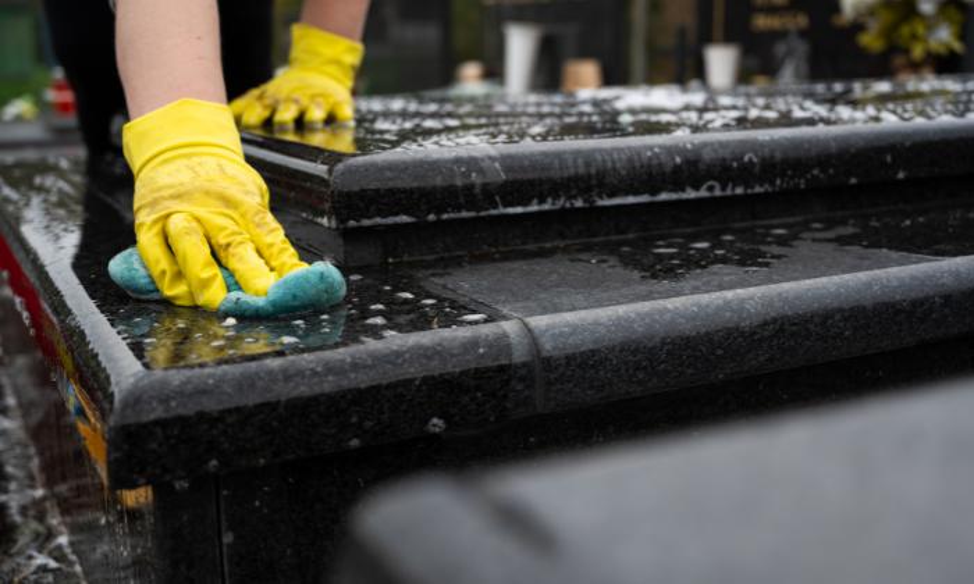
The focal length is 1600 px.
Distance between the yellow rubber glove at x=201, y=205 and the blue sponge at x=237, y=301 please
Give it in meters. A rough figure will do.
0.1
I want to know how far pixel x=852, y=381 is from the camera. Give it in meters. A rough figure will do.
1.4
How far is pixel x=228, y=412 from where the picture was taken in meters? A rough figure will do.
1.1
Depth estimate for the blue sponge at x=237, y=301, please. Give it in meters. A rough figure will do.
1.3
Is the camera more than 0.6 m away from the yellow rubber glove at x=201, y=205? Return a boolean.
true
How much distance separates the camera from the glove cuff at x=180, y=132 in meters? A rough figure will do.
1.4
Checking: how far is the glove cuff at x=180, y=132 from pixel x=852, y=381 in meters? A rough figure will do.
0.6
